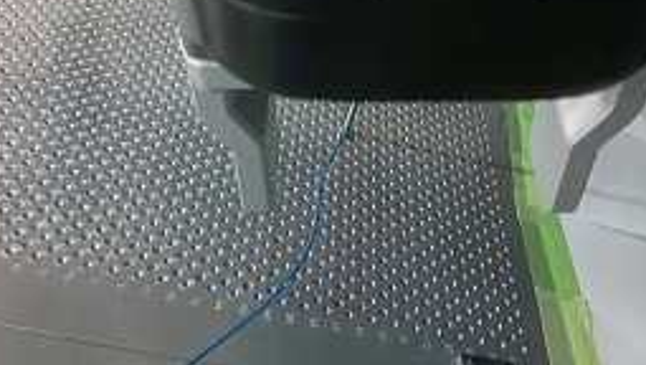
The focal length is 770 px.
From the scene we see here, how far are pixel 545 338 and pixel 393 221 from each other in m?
0.178

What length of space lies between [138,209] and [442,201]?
0.309 meters

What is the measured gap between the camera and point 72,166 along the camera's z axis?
0.706 m

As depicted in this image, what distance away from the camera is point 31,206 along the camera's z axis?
66.0cm

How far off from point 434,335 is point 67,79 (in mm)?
444

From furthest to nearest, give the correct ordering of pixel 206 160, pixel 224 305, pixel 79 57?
pixel 79 57 → pixel 206 160 → pixel 224 305

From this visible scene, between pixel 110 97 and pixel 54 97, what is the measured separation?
53 mm

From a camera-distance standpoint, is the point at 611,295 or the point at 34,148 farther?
the point at 611,295

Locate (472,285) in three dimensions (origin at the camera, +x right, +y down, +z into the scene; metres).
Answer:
(0.141, 0.097, 0.721)

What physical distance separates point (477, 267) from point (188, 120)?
1.067ft

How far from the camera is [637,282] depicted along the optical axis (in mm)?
789

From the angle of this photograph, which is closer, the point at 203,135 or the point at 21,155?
the point at 21,155

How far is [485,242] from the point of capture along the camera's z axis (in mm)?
771

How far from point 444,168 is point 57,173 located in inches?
15.67

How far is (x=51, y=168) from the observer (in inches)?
27.47

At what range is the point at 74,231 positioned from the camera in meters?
0.652

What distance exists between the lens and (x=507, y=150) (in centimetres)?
89.6

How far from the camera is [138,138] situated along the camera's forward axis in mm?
753

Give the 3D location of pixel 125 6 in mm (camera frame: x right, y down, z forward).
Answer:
(-232, -207, 910)

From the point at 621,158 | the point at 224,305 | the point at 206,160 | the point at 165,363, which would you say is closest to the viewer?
the point at 165,363

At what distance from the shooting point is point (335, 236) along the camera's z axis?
723 mm

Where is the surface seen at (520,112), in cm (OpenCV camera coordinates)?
(24.9, -8.8, 95.9)

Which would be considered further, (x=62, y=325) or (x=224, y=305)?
(x=224, y=305)
